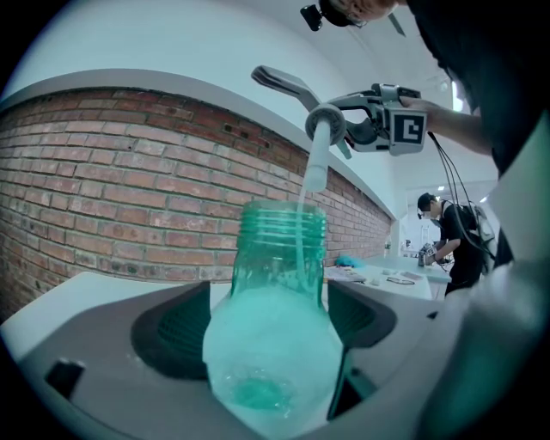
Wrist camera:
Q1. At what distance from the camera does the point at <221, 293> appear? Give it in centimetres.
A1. 37.5 cm

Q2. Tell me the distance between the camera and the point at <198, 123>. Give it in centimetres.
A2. 39.9 cm

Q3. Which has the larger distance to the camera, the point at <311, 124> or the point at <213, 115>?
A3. the point at <213, 115>

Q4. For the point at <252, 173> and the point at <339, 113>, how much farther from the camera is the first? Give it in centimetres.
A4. 37.7 cm

